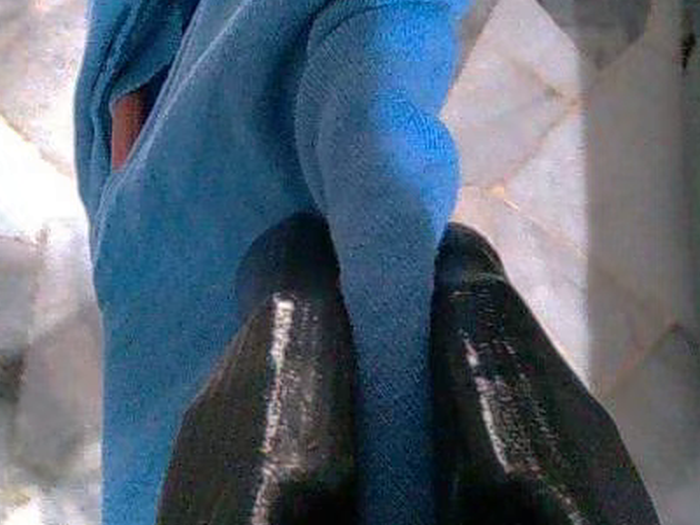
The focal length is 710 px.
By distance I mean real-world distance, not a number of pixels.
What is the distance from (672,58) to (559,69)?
14.3 centimetres

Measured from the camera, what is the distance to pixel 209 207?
11.5 cm

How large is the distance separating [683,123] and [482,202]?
254 millimetres

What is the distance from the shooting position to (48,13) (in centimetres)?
74.9

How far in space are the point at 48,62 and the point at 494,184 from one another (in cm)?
50.5

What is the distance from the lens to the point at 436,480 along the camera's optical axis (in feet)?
0.22

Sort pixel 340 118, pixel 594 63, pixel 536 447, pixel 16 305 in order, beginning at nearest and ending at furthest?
pixel 536 447
pixel 340 118
pixel 16 305
pixel 594 63

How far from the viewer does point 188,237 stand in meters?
0.12

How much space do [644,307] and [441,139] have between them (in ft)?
2.53

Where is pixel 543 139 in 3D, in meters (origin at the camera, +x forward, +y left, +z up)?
(0.807, -0.217, 0.139)

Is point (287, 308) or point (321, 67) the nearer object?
point (287, 308)

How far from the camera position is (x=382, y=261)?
0.07 metres

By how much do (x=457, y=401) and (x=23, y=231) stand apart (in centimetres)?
72.4

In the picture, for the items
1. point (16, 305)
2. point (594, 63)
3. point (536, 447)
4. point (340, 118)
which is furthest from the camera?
point (594, 63)

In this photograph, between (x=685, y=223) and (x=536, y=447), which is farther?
(x=685, y=223)

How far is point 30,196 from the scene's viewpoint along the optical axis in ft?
2.33

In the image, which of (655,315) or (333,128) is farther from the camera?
(655,315)

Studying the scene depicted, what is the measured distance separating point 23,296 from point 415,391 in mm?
701

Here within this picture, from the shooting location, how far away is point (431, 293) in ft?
0.24

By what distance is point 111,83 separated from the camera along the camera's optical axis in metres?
0.16

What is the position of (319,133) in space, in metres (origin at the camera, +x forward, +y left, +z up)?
(0.087, 0.004, 0.016)

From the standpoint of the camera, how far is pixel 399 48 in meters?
0.09

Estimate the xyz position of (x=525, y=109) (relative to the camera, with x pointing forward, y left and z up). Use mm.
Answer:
(811, -199, 174)
